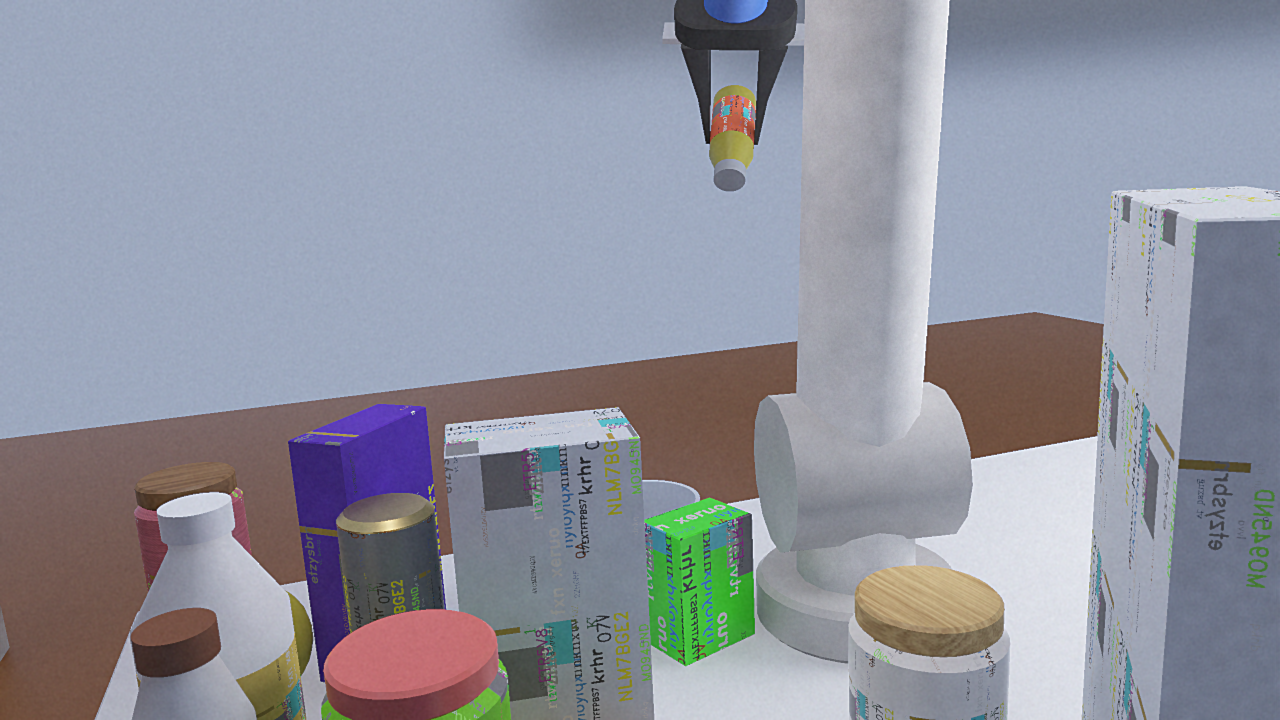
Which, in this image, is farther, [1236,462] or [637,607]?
[637,607]

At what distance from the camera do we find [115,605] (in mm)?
2486

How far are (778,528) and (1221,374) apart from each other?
36.8cm

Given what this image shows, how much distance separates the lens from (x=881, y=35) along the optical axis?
0.491m

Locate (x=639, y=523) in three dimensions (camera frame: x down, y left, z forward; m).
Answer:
(0.088, 0.000, 0.488)

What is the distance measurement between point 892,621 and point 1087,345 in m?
5.246

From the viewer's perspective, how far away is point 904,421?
567mm

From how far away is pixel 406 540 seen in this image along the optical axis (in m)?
0.490

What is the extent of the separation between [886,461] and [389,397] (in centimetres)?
438.6

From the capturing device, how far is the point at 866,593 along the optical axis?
45.4 cm

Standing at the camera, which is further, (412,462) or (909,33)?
(412,462)

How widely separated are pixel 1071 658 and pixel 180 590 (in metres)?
0.508

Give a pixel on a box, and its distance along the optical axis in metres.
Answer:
(556, 559), 0.483 metres

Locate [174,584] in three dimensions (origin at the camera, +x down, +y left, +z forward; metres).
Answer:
(0.097, 0.201, 0.393)

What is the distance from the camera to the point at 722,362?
5132mm

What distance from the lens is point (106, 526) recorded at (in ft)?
10.104

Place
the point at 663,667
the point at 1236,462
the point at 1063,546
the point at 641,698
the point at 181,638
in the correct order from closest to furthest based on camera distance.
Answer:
the point at 1236,462 → the point at 181,638 → the point at 641,698 → the point at 663,667 → the point at 1063,546

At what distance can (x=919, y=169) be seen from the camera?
1.699 feet
